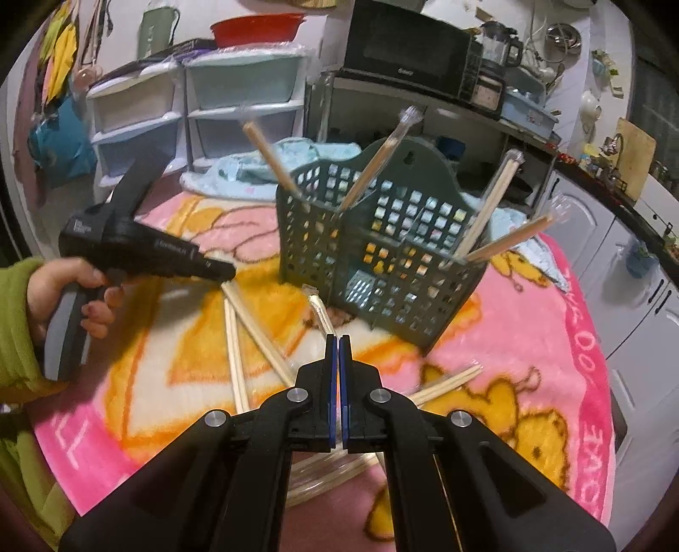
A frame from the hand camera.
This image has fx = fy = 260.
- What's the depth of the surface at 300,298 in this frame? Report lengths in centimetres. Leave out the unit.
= 26.7
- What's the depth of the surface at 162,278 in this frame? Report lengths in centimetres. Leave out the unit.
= 26.2
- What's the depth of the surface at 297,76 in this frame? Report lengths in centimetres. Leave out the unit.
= 57.8
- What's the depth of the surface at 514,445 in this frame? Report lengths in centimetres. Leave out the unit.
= 16.0
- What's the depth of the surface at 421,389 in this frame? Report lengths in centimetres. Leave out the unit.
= 20.5
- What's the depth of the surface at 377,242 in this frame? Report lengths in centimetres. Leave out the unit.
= 19.4
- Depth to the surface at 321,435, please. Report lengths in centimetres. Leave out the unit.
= 6.7
